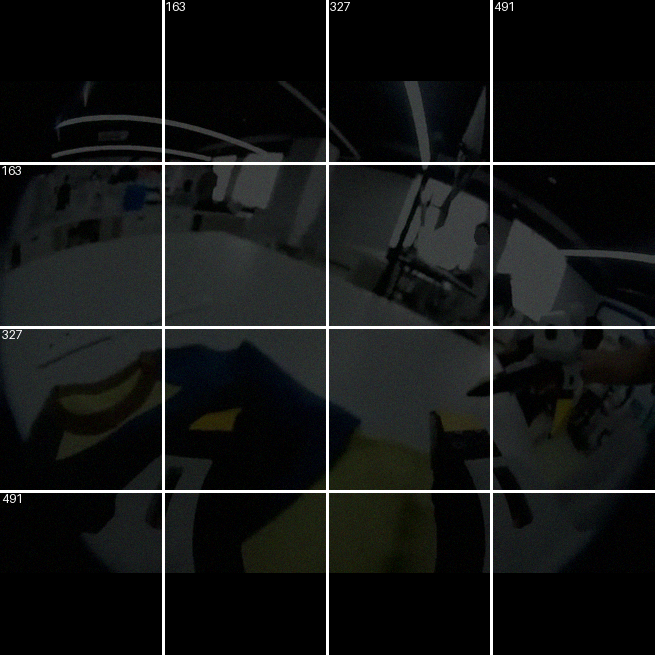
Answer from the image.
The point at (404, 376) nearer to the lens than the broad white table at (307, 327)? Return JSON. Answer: {"answer": true}
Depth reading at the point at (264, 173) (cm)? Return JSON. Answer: {"answer_cm": 415.0}
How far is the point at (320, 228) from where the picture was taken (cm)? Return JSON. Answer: {"answer_cm": 452.9}
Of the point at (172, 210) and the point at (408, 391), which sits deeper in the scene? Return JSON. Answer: {"answer": "point at (172, 210)"}
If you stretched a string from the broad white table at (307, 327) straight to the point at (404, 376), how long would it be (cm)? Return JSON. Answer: {"answer_cm": 16.5}
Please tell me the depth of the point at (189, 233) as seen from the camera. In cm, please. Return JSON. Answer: {"answer_cm": 70.5}
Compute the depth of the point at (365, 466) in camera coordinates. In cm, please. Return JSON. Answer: {"answer_cm": 14.7}
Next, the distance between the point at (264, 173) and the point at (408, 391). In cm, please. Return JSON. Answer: {"answer_cm": 565.5}
